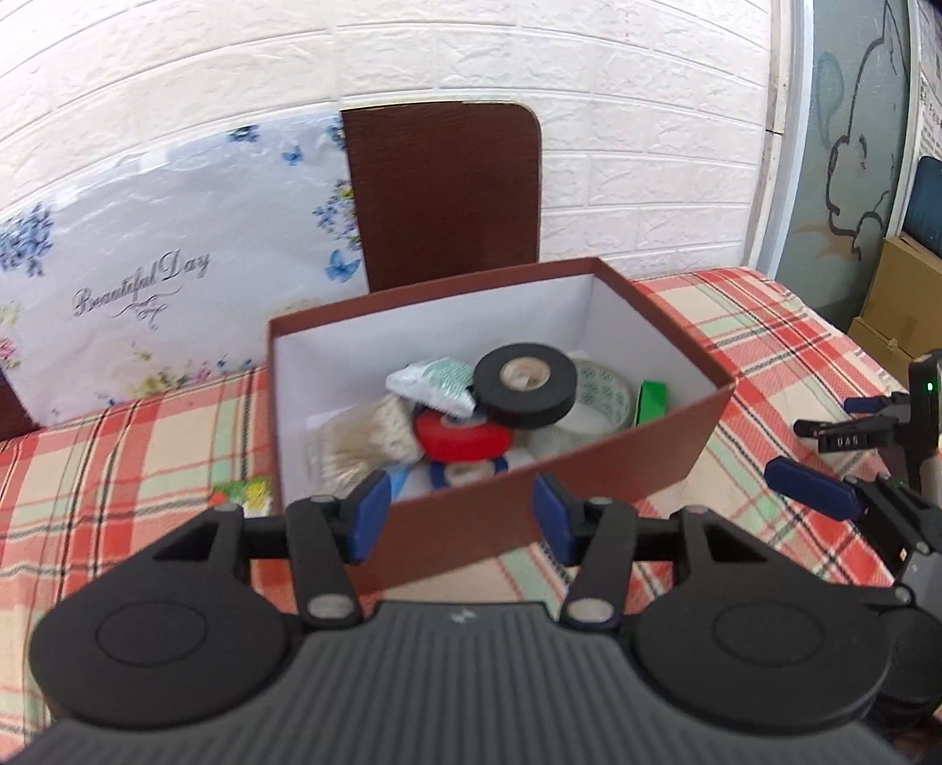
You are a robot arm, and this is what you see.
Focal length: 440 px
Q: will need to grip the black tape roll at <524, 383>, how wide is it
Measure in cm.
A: Something like 7.2 cm.
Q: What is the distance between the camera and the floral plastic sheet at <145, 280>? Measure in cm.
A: The camera is 34.9 cm from the floral plastic sheet at <145, 280>.
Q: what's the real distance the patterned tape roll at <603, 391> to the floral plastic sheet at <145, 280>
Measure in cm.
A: That's roughly 44.2 cm.
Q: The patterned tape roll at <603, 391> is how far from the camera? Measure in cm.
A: I'd estimate 34.5 cm.
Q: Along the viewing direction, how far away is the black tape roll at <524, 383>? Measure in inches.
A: Approximately 12.2 in.
